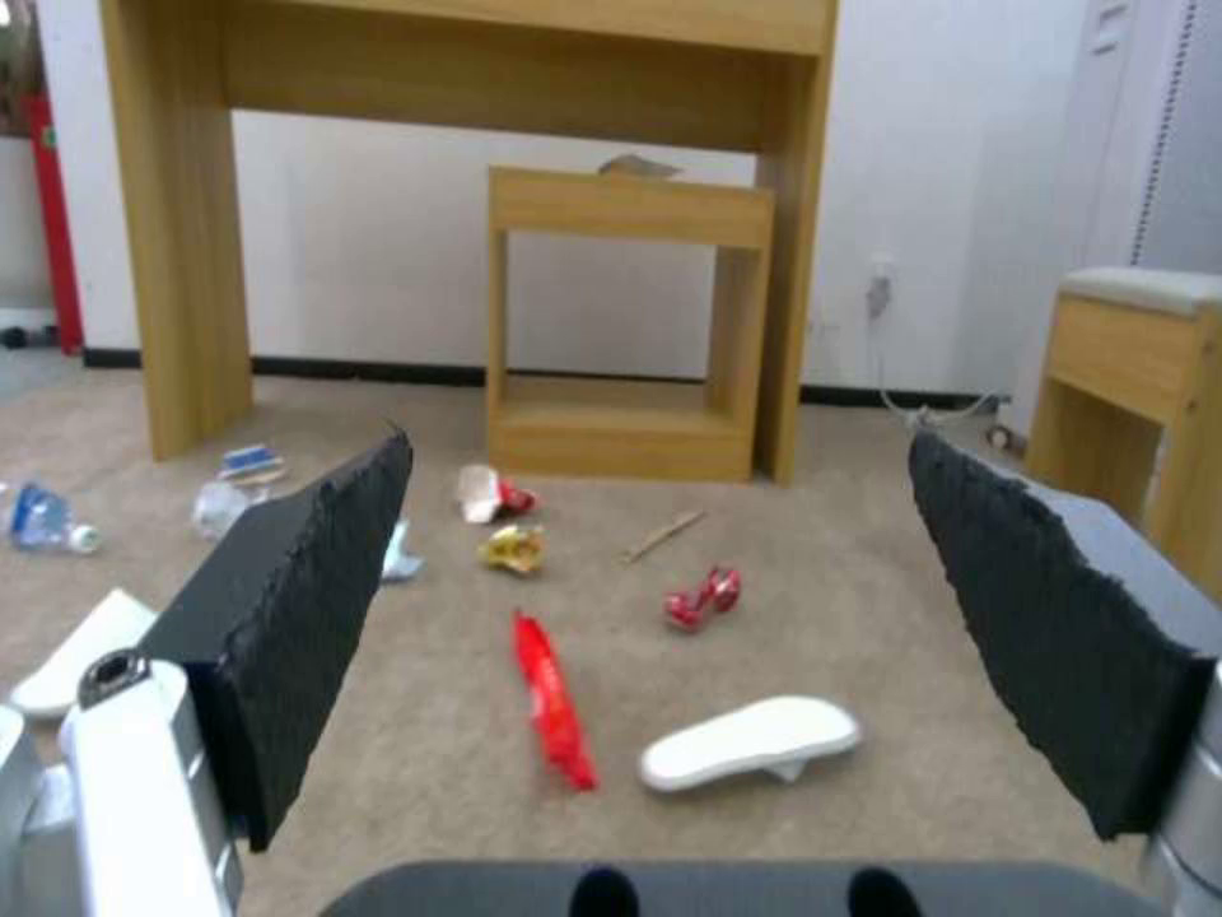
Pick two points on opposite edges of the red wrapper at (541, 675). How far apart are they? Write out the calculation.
True span ~ 21.9 cm
Edge pixels: (521, 612), (578, 790)
Span in pixels = sqrt((578 - 521)**2 + (790 - 612)**2) = 187 px
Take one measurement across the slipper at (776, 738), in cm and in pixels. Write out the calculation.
True span ~ 24.2 cm
Edge pixels: (645, 750), (859, 732)
Span in pixels = sqrt((859 - 645)**2 + (750 - 732)**2) = 215 px
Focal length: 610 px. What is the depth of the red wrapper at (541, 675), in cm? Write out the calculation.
Depth = focal length * true span / span in pixels = 610 * 21.9 / 187 = 71.4 cm
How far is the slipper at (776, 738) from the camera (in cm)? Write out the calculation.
Depth = focal length * true span / span in pixels = 610 * 24.2 / 215 = 68.7 cm
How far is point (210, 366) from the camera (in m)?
1.405
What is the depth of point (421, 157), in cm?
177.5
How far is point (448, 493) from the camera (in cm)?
121.8
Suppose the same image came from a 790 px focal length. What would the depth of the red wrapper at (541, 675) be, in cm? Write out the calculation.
Depth = focal length * true span / span in pixels = 790 * 21.9 / 187 = 92.5 cm
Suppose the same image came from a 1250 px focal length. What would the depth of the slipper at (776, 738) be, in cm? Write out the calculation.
Depth = focal length * true span / span in pixels = 1250 * 24.2 / 215 = 140.7 cm
